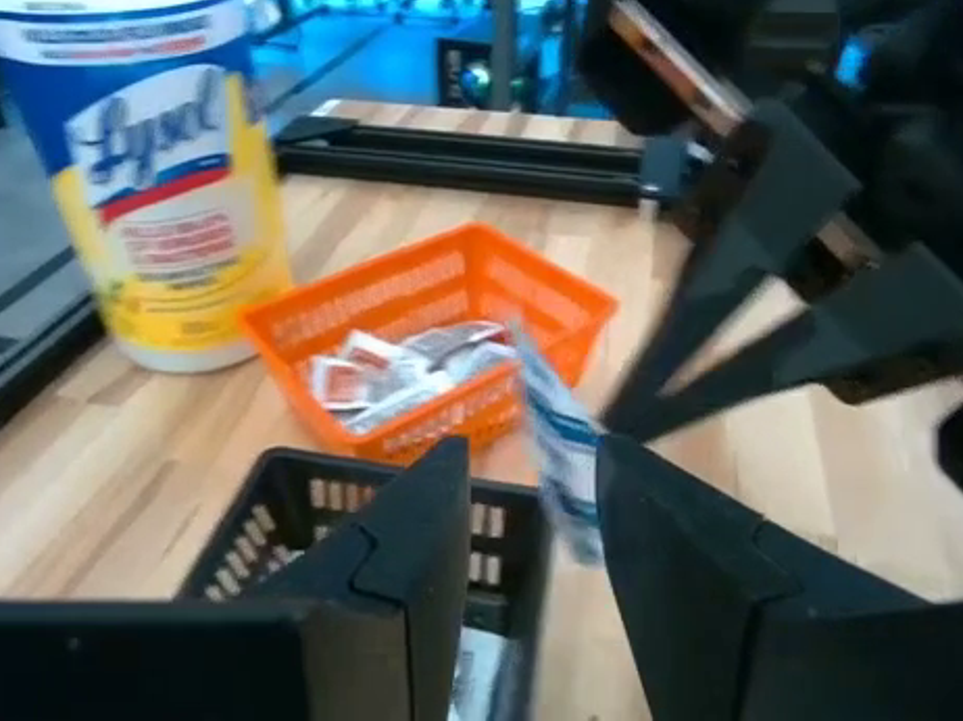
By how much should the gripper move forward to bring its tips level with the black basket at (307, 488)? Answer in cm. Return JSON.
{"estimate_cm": 13.2}
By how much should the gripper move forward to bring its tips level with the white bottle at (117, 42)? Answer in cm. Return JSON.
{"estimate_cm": 20.5}
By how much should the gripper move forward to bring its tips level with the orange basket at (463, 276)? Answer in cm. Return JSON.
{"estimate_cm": 30.1}
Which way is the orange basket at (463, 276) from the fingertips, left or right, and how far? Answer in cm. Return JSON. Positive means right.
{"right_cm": -1.8}
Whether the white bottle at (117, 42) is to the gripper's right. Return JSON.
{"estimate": false}
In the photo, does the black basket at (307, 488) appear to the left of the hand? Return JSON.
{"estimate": true}
